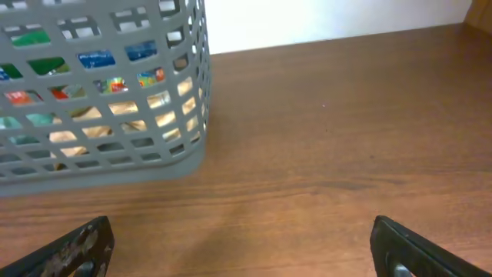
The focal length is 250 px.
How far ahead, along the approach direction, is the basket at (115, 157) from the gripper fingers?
6.6 inches.
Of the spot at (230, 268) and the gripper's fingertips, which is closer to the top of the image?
The gripper's fingertips.
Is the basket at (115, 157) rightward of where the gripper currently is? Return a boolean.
False
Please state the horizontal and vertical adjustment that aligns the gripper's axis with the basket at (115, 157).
5.6 inches to the left / 2.5 inches down.
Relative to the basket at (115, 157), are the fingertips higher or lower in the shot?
Lower.
